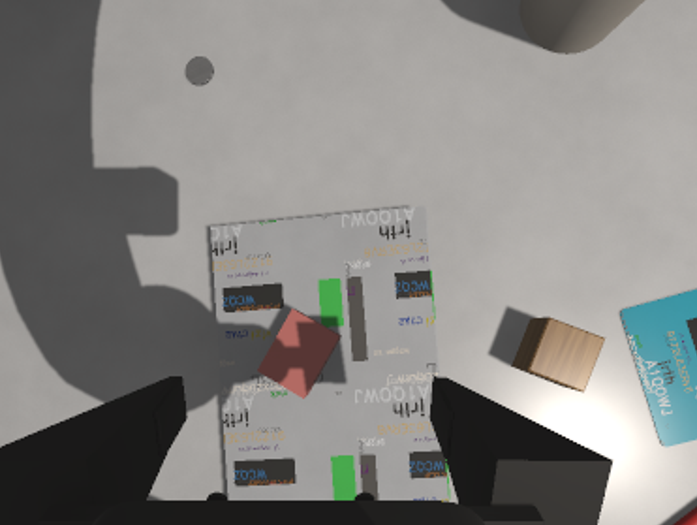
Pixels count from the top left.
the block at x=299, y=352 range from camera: 25.0 centimetres
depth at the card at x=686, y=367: 26.9 centimetres
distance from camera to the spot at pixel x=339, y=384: 26.3 centimetres
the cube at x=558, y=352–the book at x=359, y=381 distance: 11.2 centimetres
